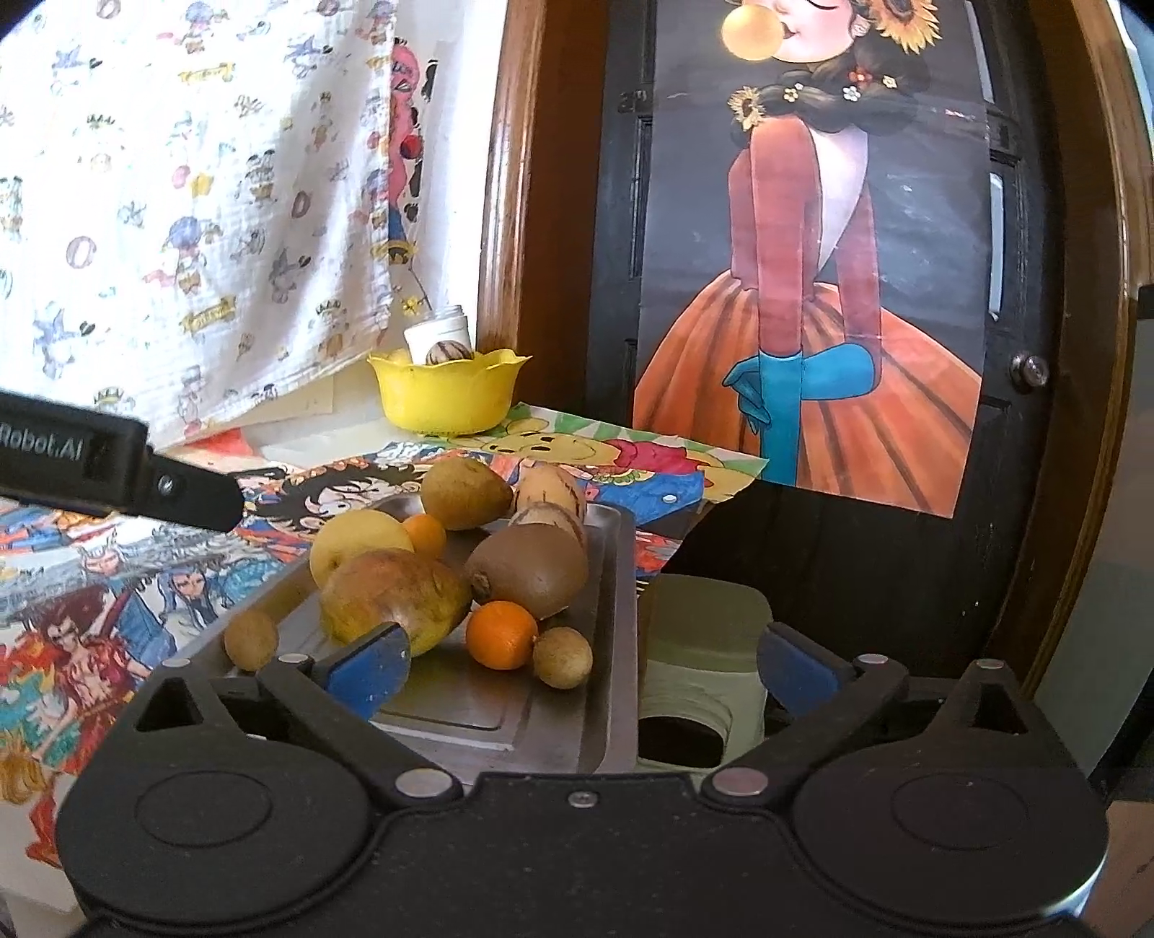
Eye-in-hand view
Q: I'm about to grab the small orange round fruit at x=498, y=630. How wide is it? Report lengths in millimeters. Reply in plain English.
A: 31 mm wide.
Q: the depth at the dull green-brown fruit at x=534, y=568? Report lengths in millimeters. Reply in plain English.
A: Looks like 252 mm.
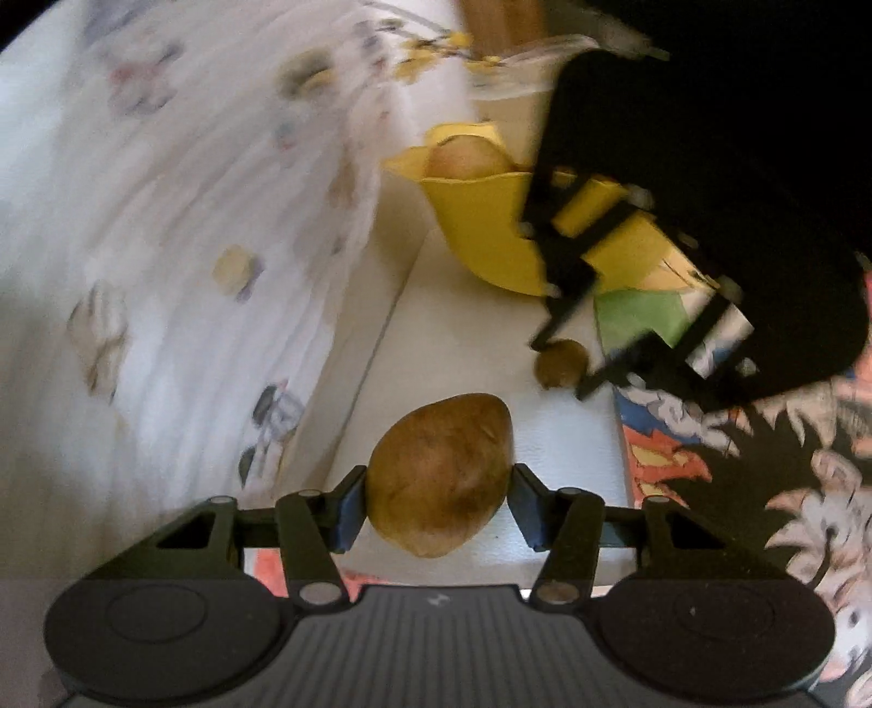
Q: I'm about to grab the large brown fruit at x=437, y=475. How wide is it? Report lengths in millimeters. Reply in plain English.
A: 45 mm wide.
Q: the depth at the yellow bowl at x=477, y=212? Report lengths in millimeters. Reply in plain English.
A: Looks like 197 mm.
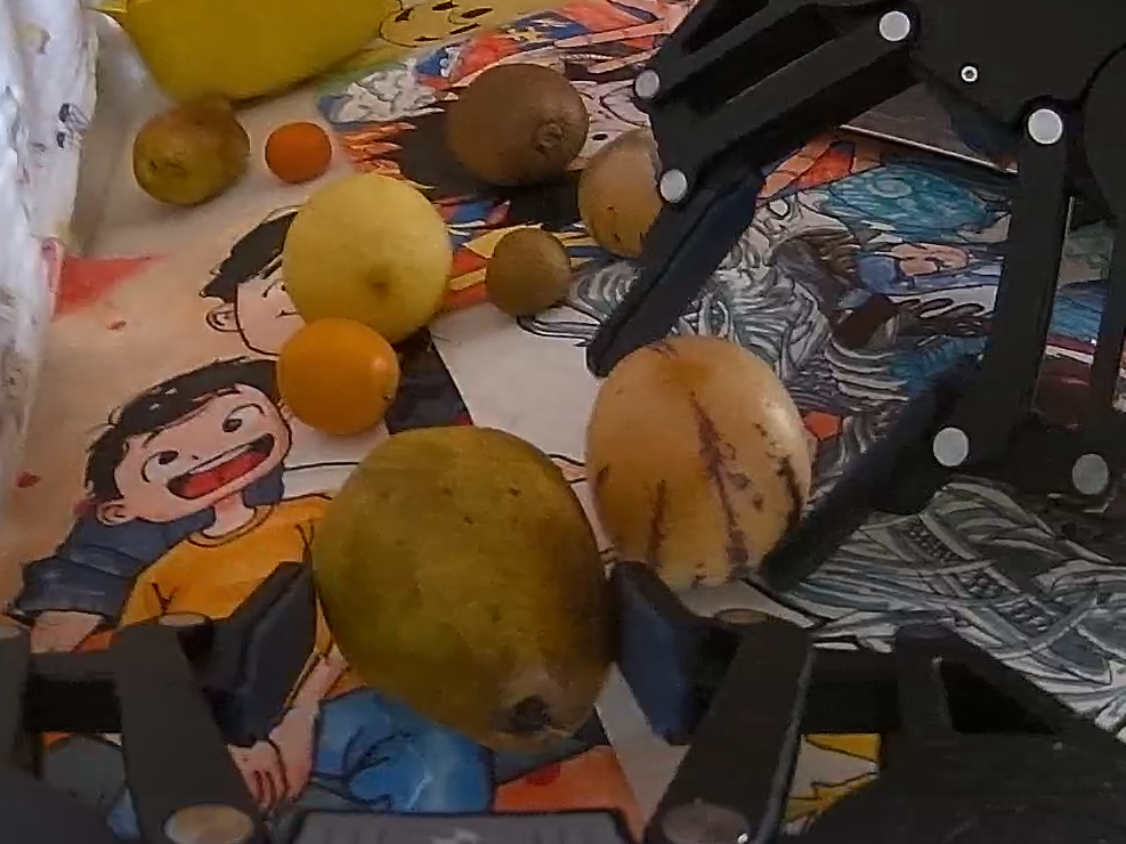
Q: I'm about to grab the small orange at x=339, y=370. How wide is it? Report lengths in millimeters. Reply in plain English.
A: 34 mm wide.
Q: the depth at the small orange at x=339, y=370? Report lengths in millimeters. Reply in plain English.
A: Looks like 234 mm.
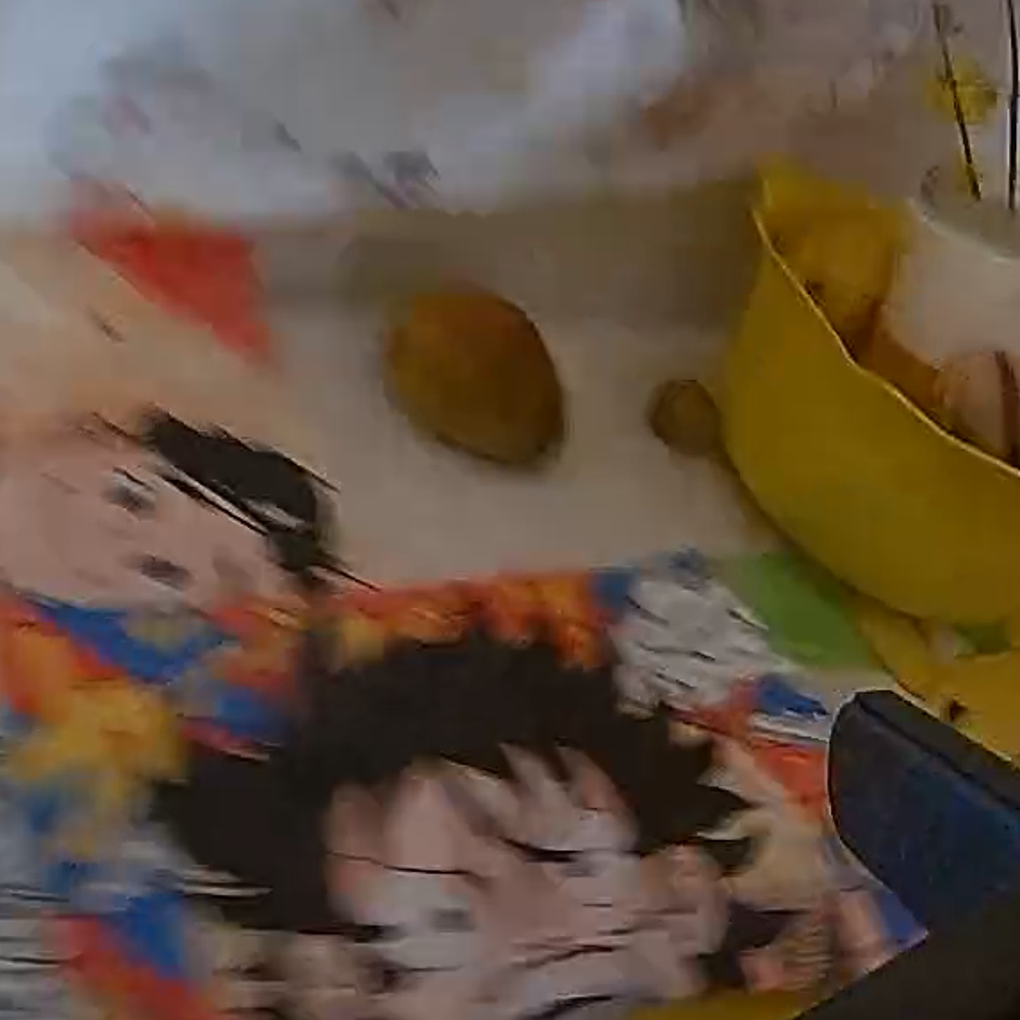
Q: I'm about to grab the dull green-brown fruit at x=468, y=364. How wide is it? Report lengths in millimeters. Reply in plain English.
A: 71 mm wide.
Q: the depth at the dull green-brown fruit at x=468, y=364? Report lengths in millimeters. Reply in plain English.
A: Looks like 470 mm.
